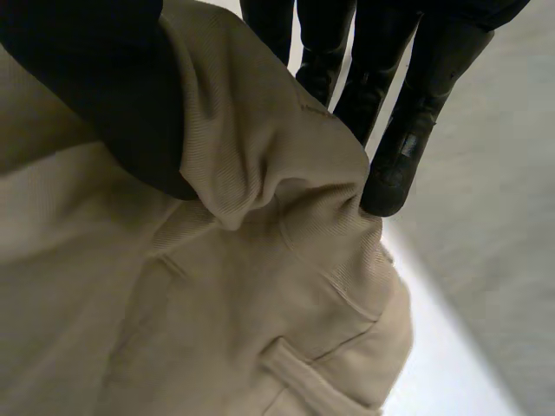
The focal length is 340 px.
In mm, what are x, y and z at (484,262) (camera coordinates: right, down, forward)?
(360, 98, 581)

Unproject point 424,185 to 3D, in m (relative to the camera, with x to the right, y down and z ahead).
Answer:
(0.300, -0.040, 0.681)

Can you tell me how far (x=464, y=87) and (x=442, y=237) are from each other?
0.292 m

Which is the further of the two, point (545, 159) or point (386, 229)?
point (386, 229)

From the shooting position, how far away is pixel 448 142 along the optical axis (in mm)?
659

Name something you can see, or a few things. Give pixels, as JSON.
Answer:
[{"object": "shorts", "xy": [261, 287]}]

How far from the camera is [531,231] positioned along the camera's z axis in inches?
21.29

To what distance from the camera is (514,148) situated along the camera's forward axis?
0.575 metres

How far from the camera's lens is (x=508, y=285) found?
551mm

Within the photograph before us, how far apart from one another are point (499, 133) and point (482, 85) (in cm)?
10.4

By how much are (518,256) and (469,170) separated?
170mm

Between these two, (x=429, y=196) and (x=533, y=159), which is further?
(x=429, y=196)

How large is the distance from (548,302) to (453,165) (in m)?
0.270

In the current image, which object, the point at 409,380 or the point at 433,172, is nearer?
the point at 409,380

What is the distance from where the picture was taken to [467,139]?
2.080ft

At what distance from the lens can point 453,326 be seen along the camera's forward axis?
0.569 m

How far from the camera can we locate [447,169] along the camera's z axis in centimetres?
65.3

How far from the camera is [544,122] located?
552 millimetres
